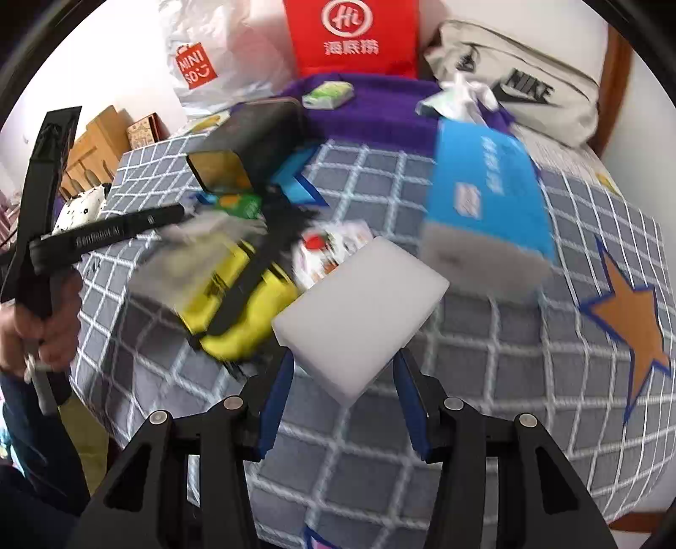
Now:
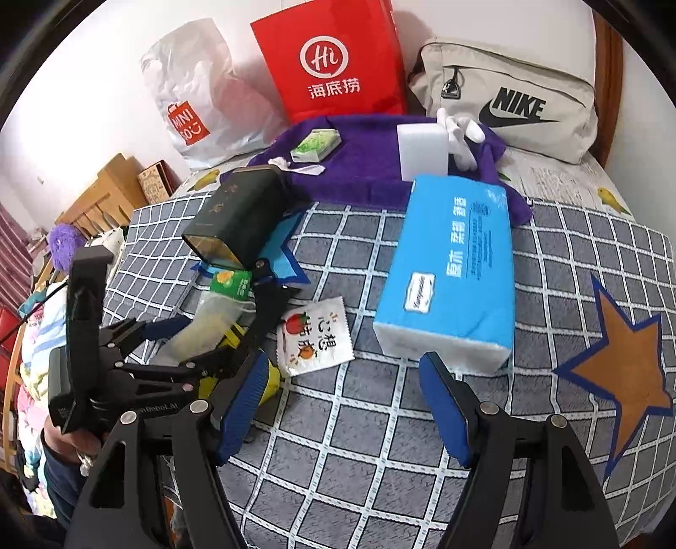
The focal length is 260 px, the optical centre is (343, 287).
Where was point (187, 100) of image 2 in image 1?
[200, 42]
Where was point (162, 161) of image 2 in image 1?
[154, 114]
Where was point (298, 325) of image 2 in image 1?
[318, 241]
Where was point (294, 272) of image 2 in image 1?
[311, 196]
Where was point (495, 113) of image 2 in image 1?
[506, 91]
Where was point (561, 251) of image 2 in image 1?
[568, 210]
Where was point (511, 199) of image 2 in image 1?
hidden
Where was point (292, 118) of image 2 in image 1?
[303, 71]
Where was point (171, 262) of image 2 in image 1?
[163, 195]
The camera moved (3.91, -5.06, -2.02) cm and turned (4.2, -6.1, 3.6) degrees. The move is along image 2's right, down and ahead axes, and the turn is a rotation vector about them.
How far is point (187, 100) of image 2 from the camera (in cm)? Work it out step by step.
Match in image 1: (200, 42)
Lens distortion: too large to triangulate
Depth: about 31.4 cm
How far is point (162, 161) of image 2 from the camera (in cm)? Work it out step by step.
Match in image 1: (154, 114)
Lens distortion: too large to triangulate
Depth: about 66.2 cm
